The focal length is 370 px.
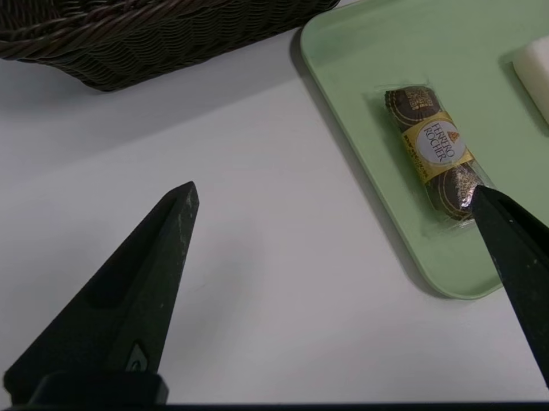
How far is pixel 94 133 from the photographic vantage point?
1.001 ft

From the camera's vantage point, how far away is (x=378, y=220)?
0.280 m

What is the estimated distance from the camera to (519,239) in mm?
90

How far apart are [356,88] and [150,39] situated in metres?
0.165

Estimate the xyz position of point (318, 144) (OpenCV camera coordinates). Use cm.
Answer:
(3.7, -5.0, 30.0)

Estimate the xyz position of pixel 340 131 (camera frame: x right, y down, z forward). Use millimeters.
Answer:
(55, -61, 303)

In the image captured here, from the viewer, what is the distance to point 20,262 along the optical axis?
0.275m

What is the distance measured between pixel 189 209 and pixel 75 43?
0.159m

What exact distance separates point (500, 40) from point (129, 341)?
0.394 meters

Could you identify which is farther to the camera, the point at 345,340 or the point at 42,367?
the point at 345,340

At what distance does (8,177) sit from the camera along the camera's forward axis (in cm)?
29.5

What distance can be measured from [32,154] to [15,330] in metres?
0.131

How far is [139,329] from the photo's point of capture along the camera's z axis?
0.263 feet

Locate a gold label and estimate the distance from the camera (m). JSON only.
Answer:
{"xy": [436, 150], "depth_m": 0.261}

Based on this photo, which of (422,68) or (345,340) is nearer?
(345,340)

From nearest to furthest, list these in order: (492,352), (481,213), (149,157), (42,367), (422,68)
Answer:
1. (42,367)
2. (481,213)
3. (492,352)
4. (149,157)
5. (422,68)

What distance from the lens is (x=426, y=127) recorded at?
267mm

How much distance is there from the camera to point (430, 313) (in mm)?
258
